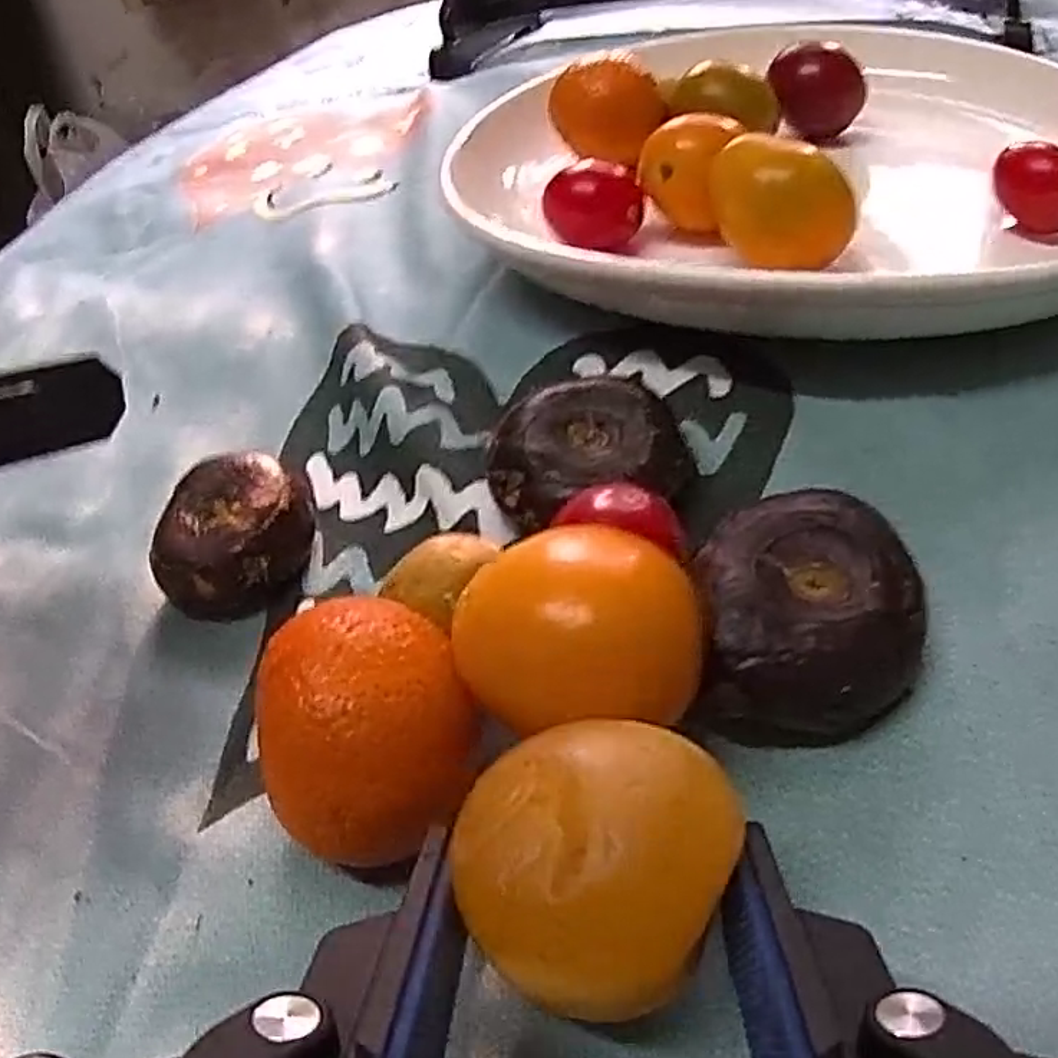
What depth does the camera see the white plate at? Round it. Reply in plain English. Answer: It's 7 in away.
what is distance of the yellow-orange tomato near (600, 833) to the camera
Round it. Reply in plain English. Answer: About 4 in.
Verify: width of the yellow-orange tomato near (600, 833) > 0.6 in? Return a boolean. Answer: true
